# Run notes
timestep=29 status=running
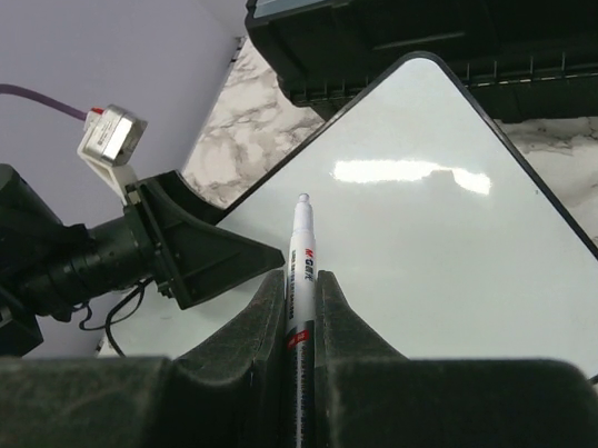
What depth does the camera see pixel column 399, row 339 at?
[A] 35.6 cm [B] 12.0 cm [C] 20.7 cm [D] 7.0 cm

A

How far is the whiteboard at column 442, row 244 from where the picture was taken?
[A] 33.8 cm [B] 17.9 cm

A

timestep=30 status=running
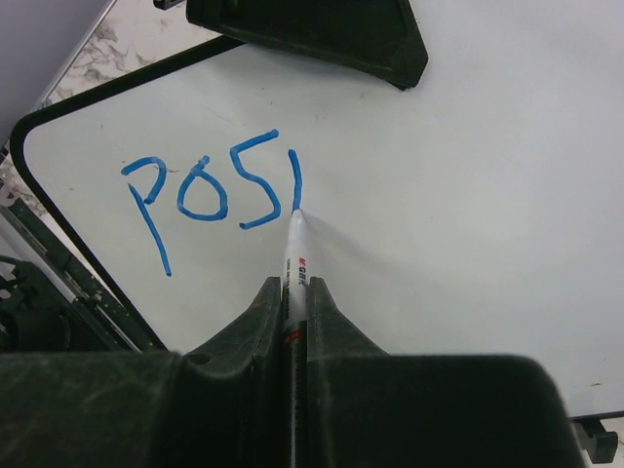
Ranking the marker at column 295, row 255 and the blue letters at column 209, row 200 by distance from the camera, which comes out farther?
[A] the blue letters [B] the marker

A

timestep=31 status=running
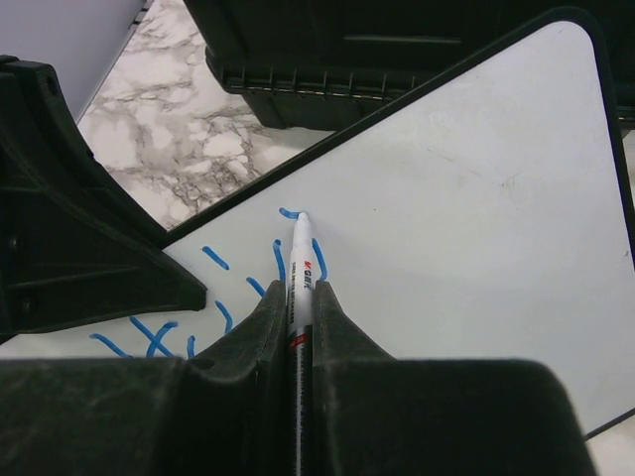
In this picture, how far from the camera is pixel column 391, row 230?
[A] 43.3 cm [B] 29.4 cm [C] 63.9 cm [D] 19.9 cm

D

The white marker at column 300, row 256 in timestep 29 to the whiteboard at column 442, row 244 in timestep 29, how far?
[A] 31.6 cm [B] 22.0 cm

B

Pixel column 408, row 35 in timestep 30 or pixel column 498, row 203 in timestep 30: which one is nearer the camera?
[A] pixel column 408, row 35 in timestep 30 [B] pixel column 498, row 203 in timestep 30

A

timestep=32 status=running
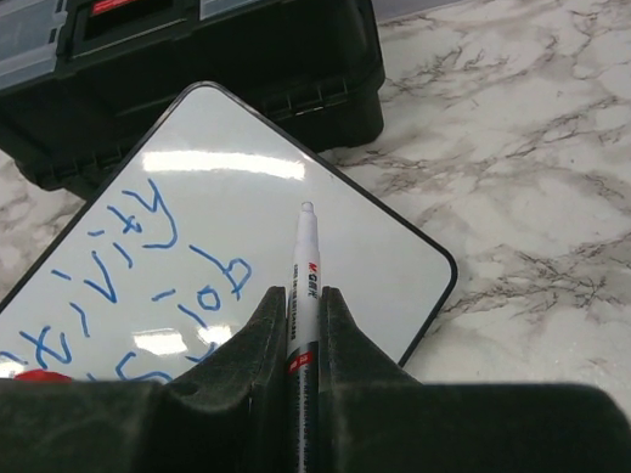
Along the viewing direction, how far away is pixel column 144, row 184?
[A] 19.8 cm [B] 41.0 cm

B

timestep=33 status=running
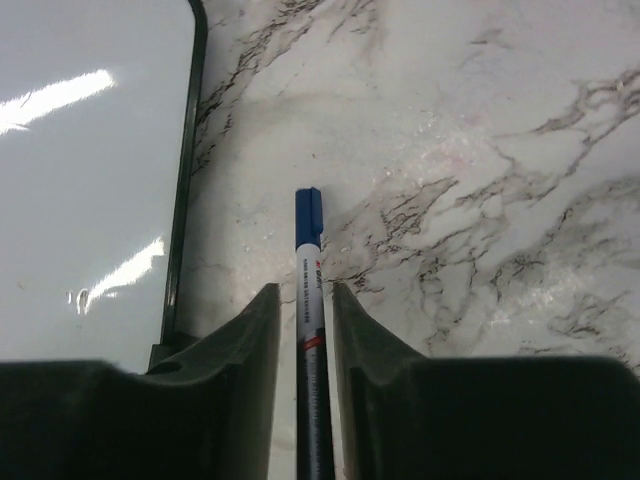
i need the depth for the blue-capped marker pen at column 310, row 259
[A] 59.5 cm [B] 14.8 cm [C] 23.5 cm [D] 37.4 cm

B

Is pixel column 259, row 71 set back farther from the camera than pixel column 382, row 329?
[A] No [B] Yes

B

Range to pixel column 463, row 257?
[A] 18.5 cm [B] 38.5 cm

A

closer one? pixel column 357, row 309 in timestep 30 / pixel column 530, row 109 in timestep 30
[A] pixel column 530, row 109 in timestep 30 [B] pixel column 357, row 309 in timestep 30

A

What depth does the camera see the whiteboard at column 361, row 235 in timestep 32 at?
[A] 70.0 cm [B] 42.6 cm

B

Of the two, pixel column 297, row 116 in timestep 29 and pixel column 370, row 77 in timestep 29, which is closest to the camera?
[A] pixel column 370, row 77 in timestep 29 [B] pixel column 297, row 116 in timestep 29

A

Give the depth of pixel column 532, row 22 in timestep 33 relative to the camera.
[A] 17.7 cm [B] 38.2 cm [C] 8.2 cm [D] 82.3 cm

A

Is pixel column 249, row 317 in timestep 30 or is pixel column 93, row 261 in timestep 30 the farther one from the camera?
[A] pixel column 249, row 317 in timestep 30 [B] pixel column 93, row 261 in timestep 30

B

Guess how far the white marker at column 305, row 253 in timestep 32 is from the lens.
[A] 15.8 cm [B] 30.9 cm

A

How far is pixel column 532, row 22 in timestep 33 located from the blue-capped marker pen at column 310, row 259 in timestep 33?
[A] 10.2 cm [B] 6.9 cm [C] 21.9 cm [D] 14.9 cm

D

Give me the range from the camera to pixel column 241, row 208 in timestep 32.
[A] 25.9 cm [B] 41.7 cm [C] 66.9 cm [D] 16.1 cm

B

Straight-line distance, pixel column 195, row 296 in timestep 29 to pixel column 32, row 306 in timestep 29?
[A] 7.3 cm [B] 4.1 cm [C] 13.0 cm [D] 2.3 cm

C

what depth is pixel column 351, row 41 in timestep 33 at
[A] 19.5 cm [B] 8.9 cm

A

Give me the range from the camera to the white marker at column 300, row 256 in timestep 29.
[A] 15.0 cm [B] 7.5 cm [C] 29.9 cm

A

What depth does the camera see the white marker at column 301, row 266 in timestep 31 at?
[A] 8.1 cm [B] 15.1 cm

B

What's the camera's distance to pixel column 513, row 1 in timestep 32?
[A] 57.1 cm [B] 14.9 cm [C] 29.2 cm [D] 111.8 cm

A

